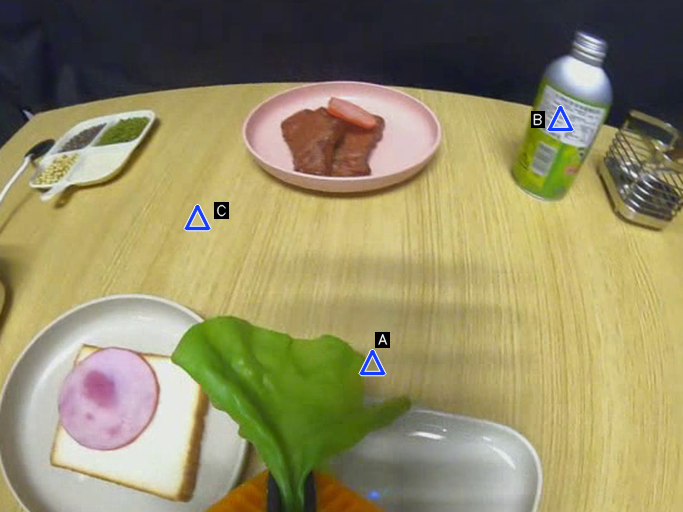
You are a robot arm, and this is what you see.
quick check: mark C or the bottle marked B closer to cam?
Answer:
The bottle marked B.
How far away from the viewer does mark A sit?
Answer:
~27.2 cm.
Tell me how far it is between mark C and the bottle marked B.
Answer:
~34.3 cm.
